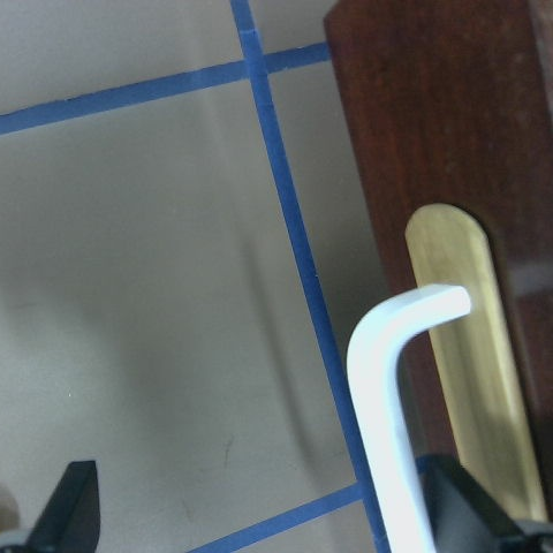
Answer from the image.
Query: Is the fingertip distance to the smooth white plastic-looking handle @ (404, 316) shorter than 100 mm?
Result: yes
